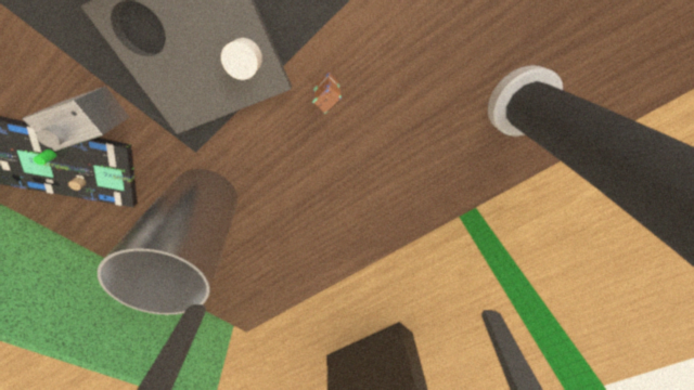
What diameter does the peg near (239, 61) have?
37 millimetres

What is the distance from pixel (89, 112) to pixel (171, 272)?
212 millimetres

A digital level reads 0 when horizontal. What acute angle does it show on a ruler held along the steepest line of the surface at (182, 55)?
0 degrees

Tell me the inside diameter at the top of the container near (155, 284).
104 millimetres

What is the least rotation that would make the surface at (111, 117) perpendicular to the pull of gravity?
90 degrees

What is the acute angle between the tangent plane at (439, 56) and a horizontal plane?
0 degrees

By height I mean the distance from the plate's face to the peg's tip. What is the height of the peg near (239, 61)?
30 millimetres

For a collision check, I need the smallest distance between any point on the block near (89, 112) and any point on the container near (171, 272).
91 millimetres

